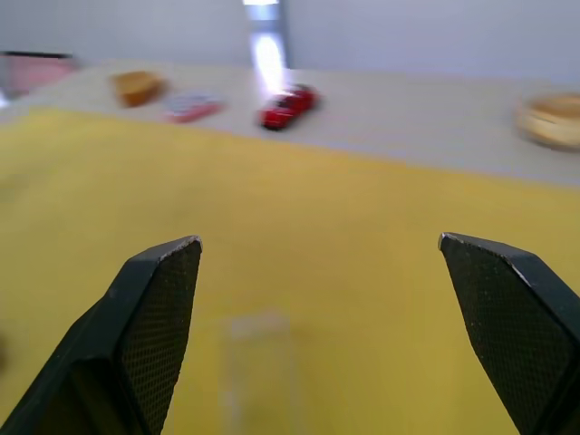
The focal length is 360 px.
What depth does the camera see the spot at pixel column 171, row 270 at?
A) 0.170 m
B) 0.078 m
B

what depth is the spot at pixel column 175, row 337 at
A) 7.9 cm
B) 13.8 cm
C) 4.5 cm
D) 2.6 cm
A

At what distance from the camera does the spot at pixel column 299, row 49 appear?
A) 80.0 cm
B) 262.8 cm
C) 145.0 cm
A

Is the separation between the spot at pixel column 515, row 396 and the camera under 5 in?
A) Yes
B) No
A

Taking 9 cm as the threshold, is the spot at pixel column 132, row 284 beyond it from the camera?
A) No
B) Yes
A

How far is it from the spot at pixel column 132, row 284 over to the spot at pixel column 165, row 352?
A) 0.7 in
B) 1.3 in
A

